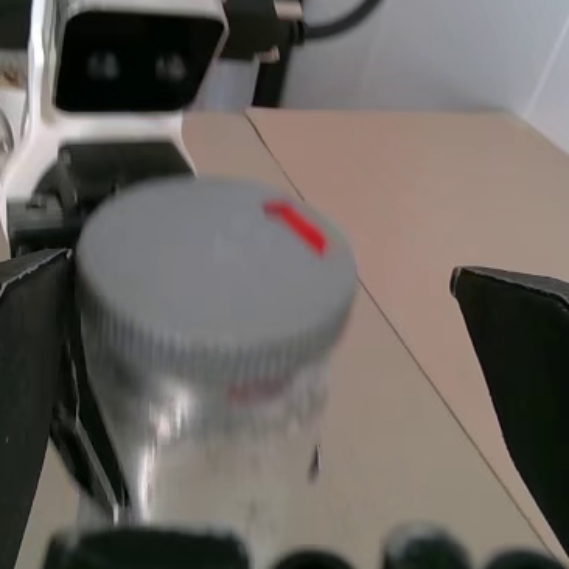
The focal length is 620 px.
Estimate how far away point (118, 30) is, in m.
0.142
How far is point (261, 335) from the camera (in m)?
0.082
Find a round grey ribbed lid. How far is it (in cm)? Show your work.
Position in the image: (221, 282)
Edge pixels: (78, 271), (355, 289)
Apparent span = sqrt((355 - 78)**2 + (289 - 271)**2) = 278 px
Physical span ~ 4.4 cm
Depth = focal length * physical span / apparent span = 620 * 4.4 / 278 = 9.8 cm
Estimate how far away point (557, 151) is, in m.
0.787
